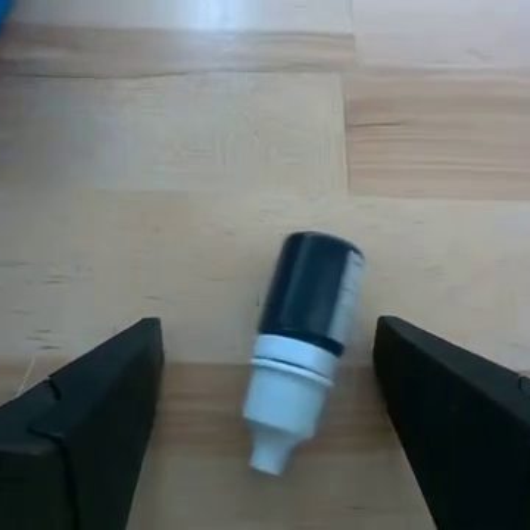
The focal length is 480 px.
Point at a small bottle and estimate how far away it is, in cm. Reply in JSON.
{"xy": [309, 309], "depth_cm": 9.3}
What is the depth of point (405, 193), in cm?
11.9
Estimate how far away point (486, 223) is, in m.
0.116
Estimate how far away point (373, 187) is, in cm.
12.0
